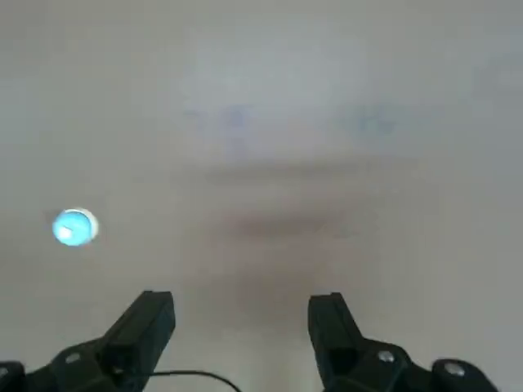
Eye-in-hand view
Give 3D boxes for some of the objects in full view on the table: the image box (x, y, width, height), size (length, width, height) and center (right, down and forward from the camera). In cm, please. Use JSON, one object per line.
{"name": "light blue bottle cap", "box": [52, 208, 46, 39], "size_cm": [5.9, 5.6, 3.7], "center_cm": [-31.1, 5.2, 53.0]}

